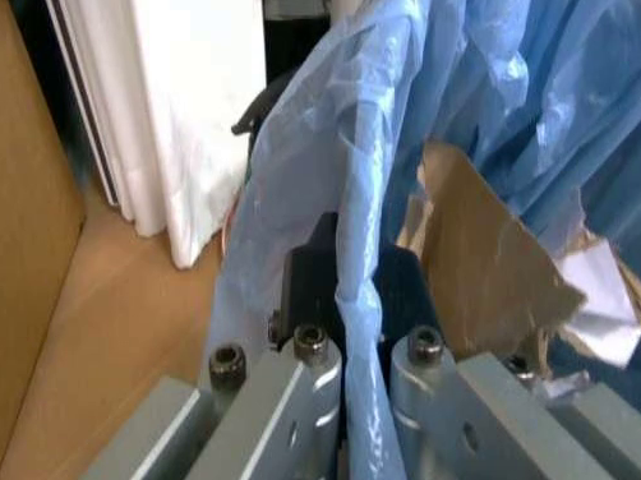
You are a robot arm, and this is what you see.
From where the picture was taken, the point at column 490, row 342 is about 16 cm away.
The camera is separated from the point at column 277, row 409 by 7 cm.
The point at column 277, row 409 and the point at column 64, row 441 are 51 cm apart.
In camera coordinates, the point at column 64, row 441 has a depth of 47 cm.
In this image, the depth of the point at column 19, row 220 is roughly 46 cm.
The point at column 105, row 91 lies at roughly 49 cm from the camera.
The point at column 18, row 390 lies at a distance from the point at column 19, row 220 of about 15 cm.
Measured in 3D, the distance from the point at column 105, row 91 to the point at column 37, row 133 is 10 cm.
